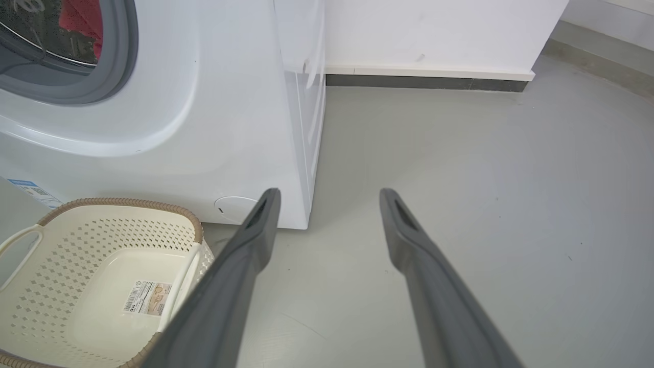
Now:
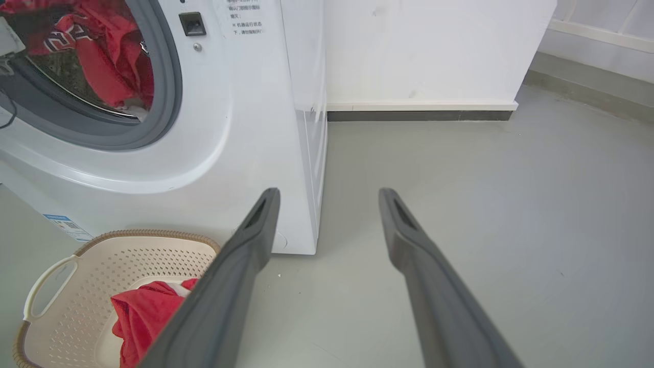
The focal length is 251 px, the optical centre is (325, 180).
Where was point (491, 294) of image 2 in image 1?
[493, 278]
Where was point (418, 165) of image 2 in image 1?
[422, 136]
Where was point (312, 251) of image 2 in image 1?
[304, 226]
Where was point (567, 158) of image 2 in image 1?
[582, 135]
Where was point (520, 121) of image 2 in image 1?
[535, 93]
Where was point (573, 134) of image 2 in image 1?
[589, 111]
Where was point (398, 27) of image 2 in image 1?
out of view
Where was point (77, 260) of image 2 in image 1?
[41, 230]
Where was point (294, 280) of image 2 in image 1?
[283, 256]
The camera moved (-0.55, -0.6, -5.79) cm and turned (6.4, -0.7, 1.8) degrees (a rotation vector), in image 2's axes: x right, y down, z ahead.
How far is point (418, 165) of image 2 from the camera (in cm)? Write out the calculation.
In image 1: (422, 136)
Lens distortion: small
Corrected for the turn = (422, 136) rotated by (-6.4, 0.7, -1.8) degrees = (423, 161)
Parallax in x = 423 - 418 = 5 px, too small to triangulate
Depth by eye ≈ 78.8 cm
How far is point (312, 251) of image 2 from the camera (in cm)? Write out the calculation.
In image 1: (304, 226)
Lens distortion: small
Corrected for the turn = (304, 226) rotated by (-6.4, 0.7, -1.8) degrees = (308, 256)
Parallax in y = 256 - 251 = 5 px, too small to triangulate
Depth by eye ≈ 55.1 cm
